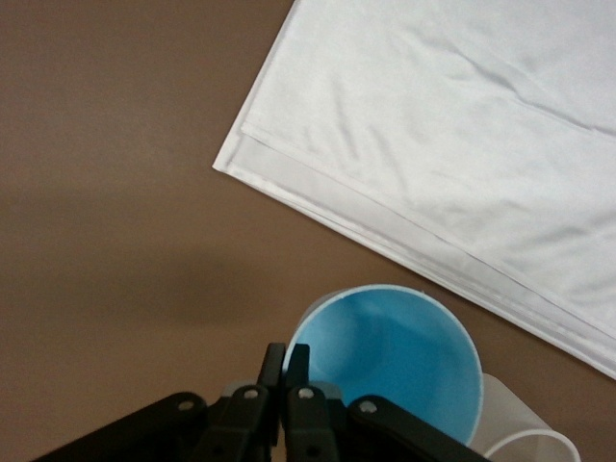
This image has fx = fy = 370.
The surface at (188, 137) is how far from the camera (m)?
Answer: about 0.333 m
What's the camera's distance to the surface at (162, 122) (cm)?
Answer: about 33.0 cm
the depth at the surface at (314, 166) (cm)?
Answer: about 33.9 cm
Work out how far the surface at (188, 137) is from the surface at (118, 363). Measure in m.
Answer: about 0.230 m
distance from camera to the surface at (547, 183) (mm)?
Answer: about 350 mm
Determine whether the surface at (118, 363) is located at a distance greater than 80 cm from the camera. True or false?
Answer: false
